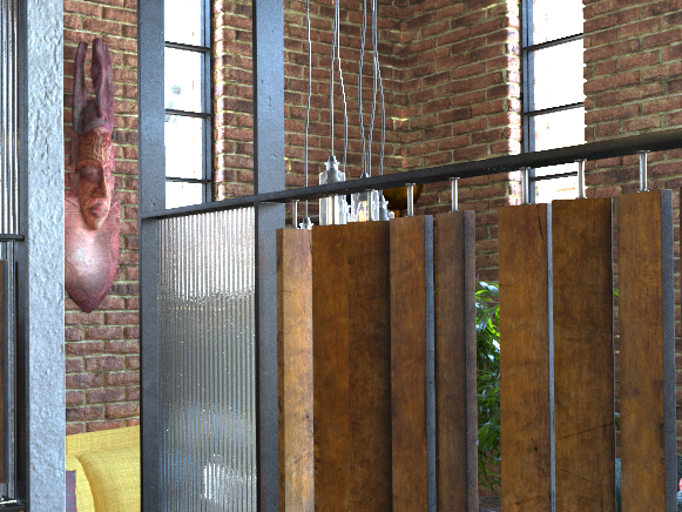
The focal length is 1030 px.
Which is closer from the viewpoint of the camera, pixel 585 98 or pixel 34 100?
pixel 34 100

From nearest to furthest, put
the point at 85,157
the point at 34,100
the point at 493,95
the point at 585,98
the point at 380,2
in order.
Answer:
the point at 34,100, the point at 85,157, the point at 585,98, the point at 493,95, the point at 380,2

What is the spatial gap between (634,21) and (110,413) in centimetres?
275

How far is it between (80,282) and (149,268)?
2.53 m

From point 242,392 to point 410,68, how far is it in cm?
415

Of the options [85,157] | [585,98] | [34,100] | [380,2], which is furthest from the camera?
[380,2]

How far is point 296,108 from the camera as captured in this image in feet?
16.6

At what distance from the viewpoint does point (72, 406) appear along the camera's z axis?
420 centimetres

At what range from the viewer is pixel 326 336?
1.41 metres

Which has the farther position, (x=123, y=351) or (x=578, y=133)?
(x=578, y=133)

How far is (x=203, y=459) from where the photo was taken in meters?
1.66

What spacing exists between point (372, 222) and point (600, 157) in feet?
1.06

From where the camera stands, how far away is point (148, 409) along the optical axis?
5.74 feet

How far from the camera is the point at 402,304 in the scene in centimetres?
131

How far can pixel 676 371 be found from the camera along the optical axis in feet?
14.4

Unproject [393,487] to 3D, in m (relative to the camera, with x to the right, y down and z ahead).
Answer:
(0.07, 0.29, 1.32)

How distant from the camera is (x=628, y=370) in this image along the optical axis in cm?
109

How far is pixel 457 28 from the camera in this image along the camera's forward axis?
5.29 m

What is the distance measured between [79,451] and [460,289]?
3.05m

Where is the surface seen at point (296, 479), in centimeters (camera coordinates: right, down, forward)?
(-6, 31, 145)

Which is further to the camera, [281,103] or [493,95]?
[493,95]

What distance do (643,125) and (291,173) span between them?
1.57 metres

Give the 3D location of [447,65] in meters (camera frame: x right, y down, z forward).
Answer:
(0.52, -0.95, 5.32)
